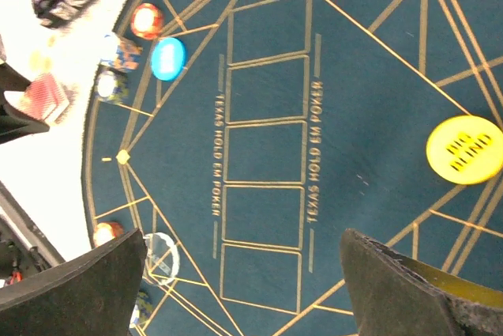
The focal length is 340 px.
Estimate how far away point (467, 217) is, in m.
0.26
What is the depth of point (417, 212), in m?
0.28
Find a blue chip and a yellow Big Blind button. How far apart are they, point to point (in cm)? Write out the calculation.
Blue chip: pixel (169, 55), depth: about 40.3 cm
Yellow Big Blind button: pixel (467, 145), depth: about 25.5 cm
Difference in the image plane: about 28.6 cm
Depth difference = 40.3 - 25.5 = 14.8 cm
Straight-line distance = sqrt(difference in the image plane^2 + depth difference^2) = sqrt(28.6^2 + 14.8^2) = 32.2 cm
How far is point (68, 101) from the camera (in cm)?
51.9
